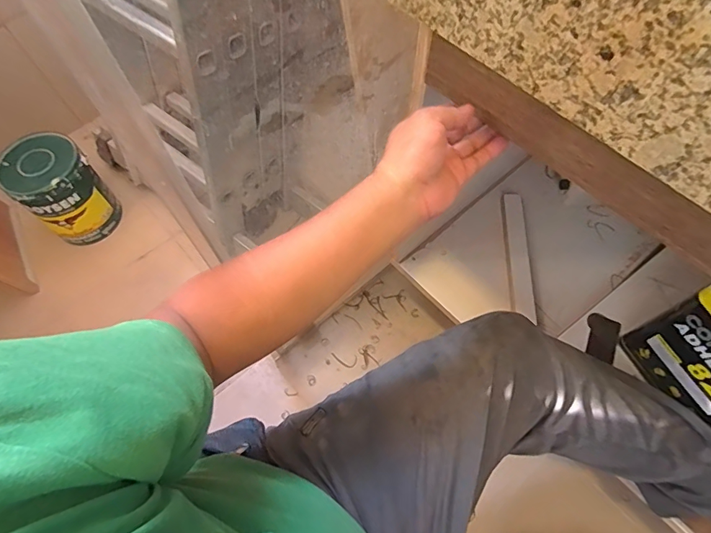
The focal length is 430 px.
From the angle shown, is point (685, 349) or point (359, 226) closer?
point (359, 226)

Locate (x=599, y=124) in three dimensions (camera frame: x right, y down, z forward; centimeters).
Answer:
(17.1, -9.9, 31.5)

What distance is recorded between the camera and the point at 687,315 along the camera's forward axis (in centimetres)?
56.9

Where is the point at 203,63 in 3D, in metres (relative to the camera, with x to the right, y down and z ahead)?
(-0.224, -0.298, 0.645)

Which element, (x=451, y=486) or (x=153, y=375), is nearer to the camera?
(x=153, y=375)

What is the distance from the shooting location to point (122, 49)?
855 millimetres

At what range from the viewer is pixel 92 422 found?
179mm

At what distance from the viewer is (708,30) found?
0.783ft

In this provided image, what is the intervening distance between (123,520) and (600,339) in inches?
28.61

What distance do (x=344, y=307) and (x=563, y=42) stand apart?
2.282ft

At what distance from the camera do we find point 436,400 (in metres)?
0.481

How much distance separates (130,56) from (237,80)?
34.5 cm

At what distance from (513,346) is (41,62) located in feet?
4.222

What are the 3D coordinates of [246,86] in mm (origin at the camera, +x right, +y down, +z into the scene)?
(-180, -294, 720)

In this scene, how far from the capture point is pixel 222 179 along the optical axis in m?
0.813

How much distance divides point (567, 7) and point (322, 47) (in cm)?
20.7

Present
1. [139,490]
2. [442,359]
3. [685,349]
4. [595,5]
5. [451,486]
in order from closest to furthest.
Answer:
1. [139,490]
2. [595,5]
3. [451,486]
4. [442,359]
5. [685,349]

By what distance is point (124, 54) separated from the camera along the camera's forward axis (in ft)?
2.849

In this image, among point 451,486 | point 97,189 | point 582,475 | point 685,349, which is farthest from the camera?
point 97,189

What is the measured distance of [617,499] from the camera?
749 mm

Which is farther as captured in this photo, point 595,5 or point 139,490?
point 595,5

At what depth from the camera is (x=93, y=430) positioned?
0.579 ft

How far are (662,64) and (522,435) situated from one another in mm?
416
